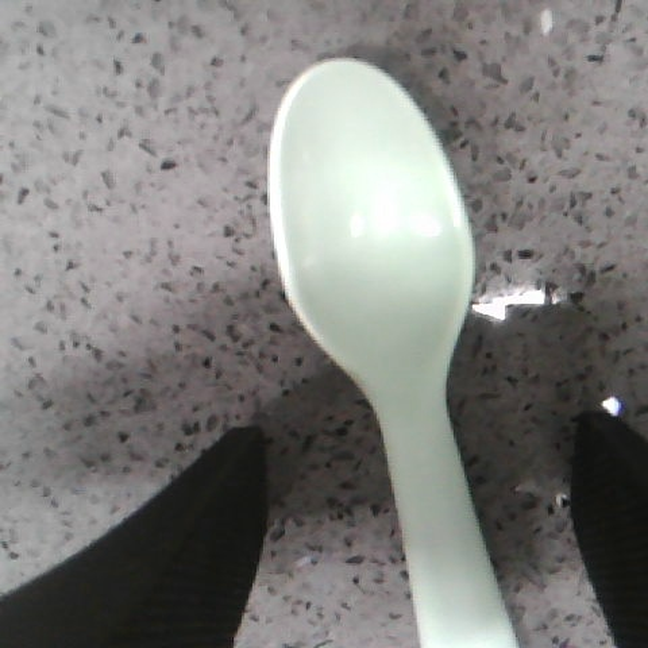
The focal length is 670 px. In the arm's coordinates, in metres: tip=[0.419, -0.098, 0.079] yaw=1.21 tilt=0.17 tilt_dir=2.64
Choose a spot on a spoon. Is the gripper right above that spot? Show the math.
Spoon: pixel (367, 209)
Spot straight below the gripper: (416, 461)
Gap right in the image ≈ -0.009 m
Gap up in the image ≈ 0.046 m
Image right, in the arm's axes = (cos(yaw), sin(yaw)) = (cos(1.21), sin(1.21)) = (0.353, 0.936)
Image up, in the arm's axes = (-sin(yaw), cos(yaw)) = (-0.936, 0.353)
Move = gap right × image right + gap up × image up = -0.009 × (0.353, 0.936) + 0.046 × (-0.936, 0.353) = (-0.046, 0.008) m
Goal = tip + move = (0.419, -0.098) + (-0.046, 0.008) = (0.373, -0.090) m
Length of the move = √((-0.046)² + 0.008²) = 0.047 m
Lined up (within 0.02 m)? 0.047 ≥ 0.02, so no
